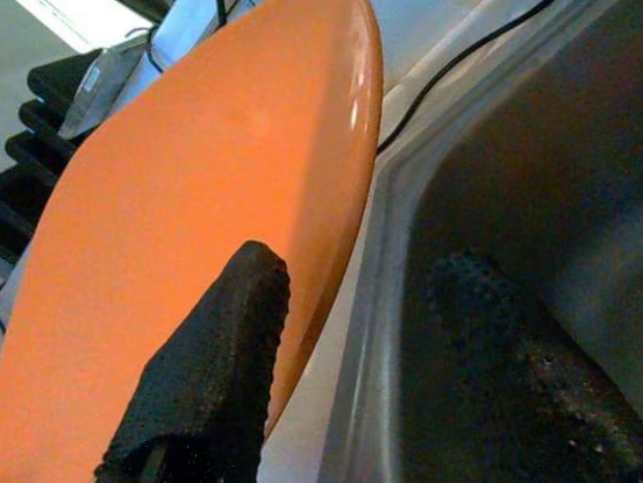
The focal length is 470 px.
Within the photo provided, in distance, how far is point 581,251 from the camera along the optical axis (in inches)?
13.90

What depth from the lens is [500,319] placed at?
0.250 ft

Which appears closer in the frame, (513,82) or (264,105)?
(264,105)

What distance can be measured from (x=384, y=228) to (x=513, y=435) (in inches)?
10.43

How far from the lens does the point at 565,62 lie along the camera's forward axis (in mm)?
311

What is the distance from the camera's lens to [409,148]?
39.8 cm

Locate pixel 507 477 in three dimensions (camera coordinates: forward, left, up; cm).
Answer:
(7.1, -2.8, -3.6)

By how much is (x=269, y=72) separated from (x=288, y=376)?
121 mm

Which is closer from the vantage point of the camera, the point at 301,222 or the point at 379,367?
the point at 301,222

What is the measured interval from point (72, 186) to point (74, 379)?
0.415 feet

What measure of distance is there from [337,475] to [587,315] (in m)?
0.24

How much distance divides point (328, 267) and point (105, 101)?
0.45 metres

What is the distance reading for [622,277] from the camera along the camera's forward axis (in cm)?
34.0

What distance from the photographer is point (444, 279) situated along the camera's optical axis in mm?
97

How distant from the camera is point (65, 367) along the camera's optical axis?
0.676 ft

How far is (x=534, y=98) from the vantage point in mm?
326

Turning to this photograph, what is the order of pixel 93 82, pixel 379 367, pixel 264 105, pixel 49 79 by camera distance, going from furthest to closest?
pixel 49 79 > pixel 93 82 > pixel 379 367 > pixel 264 105

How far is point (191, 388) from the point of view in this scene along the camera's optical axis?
65 mm

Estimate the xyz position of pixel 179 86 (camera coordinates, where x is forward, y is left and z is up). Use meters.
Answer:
(0.231, 0.070, 0.077)

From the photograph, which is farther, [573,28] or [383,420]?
[573,28]

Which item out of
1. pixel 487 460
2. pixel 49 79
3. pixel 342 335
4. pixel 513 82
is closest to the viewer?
pixel 487 460

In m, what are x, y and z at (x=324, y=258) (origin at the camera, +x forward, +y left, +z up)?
(0.120, -0.001, -0.004)

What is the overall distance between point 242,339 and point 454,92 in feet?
1.26
